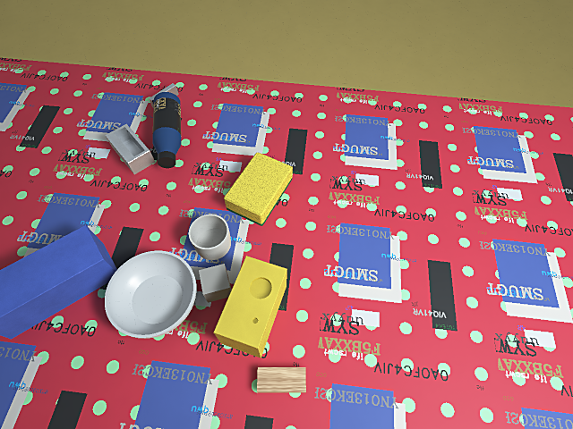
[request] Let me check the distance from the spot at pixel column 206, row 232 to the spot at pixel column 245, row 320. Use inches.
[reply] about 7.2 inches
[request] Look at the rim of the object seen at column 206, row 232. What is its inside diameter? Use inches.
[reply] about 2.1 inches
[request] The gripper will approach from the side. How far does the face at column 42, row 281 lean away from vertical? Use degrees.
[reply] about 90 deg
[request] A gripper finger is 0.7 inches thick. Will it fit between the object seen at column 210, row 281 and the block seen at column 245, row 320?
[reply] no
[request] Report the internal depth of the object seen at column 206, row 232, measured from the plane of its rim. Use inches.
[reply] about 1.5 inches
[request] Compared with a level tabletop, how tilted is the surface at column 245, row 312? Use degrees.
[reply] about 0 deg
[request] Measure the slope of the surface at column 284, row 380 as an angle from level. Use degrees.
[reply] about 0 deg
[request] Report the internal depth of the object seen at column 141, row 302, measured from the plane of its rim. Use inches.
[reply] about 1.2 inches
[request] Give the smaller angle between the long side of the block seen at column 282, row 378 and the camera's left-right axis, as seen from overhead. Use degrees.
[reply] about 0 deg
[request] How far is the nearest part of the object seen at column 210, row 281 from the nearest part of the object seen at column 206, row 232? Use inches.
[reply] about 1.0 inches
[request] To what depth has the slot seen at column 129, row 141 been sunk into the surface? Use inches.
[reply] about 1.2 inches
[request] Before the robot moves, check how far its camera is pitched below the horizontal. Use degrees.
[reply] about 60 deg
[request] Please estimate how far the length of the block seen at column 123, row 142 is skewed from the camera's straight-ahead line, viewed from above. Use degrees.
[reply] about 42 deg
